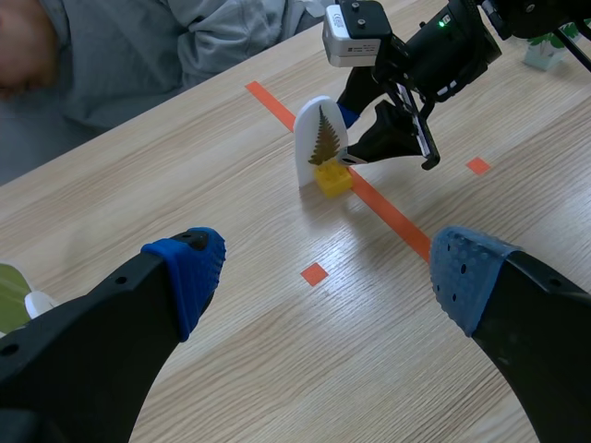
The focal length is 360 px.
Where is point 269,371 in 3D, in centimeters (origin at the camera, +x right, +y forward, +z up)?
(-2.5, 31.5, -12.4)

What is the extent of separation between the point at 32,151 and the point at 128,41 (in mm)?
353

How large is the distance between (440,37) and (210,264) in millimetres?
270

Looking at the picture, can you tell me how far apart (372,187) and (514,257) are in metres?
0.314

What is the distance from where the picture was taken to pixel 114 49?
75.8cm

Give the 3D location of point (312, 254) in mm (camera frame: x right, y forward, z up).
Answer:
(14, 370, -26)

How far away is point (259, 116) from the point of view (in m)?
0.499

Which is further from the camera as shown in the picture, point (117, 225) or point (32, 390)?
point (117, 225)

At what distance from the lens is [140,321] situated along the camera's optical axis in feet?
0.282

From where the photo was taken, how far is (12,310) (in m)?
0.314

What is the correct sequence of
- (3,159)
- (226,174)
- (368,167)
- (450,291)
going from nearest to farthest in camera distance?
(450,291)
(368,167)
(226,174)
(3,159)

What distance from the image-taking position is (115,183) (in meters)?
0.476

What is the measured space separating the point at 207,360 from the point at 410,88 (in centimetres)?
29.8

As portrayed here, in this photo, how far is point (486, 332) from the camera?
104 millimetres

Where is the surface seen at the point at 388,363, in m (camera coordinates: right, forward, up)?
(0.075, 0.302, -0.112)

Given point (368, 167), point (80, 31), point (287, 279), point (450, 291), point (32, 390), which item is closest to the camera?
point (32, 390)

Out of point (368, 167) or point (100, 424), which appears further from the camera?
point (368, 167)

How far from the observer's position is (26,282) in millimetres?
340

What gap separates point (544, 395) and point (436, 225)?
29.1 centimetres

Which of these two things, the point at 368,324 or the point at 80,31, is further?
the point at 80,31

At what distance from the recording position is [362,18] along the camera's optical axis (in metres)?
0.279

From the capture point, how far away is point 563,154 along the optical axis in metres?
0.383

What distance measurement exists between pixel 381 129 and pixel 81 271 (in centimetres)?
35.8
